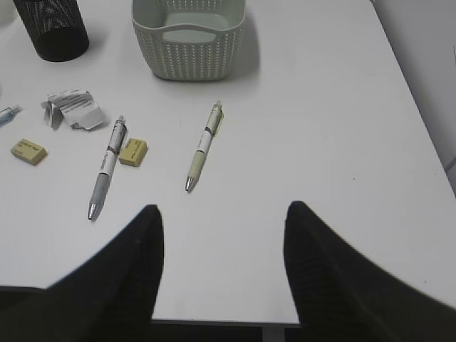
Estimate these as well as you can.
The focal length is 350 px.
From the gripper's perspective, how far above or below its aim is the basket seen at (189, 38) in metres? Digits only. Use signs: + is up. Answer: +0.025
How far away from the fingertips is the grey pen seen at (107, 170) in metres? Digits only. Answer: 0.302
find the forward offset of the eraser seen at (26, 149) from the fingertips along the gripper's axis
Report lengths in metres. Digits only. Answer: 0.277
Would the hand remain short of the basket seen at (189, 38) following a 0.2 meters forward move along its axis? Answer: yes
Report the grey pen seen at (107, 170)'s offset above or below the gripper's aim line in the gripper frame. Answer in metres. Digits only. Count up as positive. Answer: -0.102
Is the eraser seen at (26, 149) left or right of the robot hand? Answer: left
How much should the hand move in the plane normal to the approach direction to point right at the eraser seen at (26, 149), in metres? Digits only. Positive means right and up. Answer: -0.223, -0.085
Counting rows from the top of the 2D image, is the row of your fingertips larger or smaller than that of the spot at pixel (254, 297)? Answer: smaller
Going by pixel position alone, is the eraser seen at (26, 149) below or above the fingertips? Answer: above
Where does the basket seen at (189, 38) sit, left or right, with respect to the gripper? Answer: left
